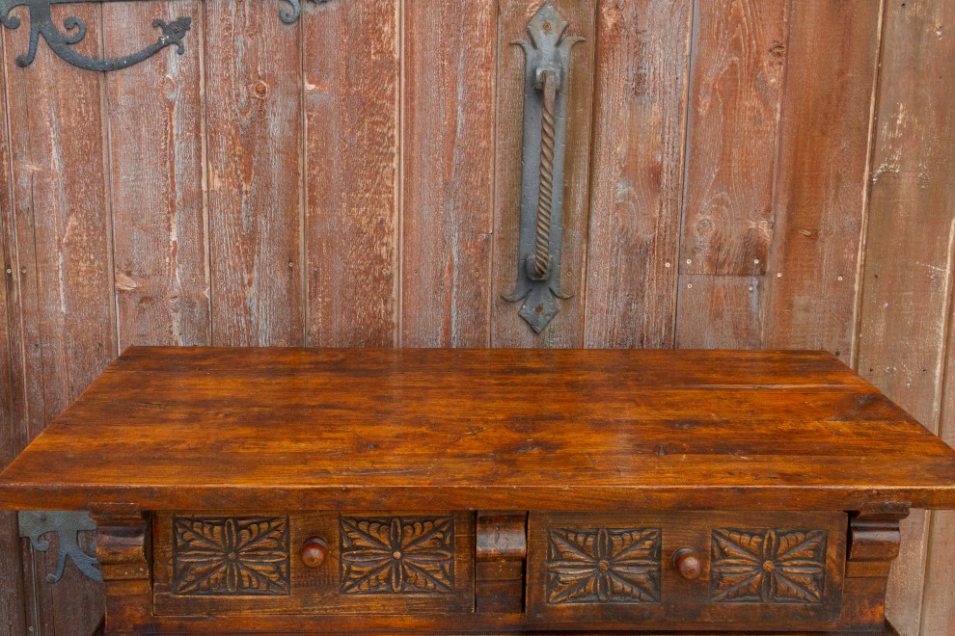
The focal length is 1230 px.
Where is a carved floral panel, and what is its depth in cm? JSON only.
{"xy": [603, 566], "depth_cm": 180.5}
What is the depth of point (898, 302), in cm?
243.7
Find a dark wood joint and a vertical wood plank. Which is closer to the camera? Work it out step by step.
Dark wood joint: at (501, 562), depth ≈ 179.8 cm
Vertical wood plank: at (720, 311), depth ≈ 245.3 cm
Depths: 179.8 < 245.3
Closer to the camera: dark wood joint
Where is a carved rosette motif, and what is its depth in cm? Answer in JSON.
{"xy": [231, 556], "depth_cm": 179.7}
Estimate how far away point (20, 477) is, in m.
1.697
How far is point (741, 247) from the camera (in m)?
2.427
